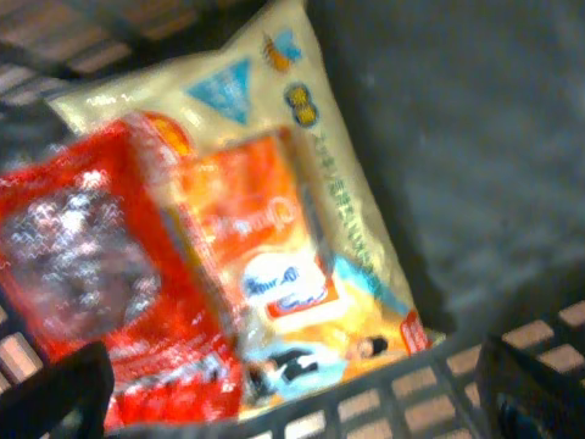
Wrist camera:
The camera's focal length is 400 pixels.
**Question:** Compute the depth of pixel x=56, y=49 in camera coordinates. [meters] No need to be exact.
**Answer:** About 0.15 m from the camera.

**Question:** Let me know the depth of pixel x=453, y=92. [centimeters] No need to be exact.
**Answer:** 22 cm.

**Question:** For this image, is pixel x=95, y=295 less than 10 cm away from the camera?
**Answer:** No.

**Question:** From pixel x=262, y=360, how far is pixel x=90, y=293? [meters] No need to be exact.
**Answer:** Somewhere around 0.10 m.

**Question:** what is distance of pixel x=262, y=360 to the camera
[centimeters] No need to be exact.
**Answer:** About 22 cm.

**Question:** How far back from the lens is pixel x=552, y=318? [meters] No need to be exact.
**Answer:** Pixel x=552, y=318 sits about 0.23 m away.

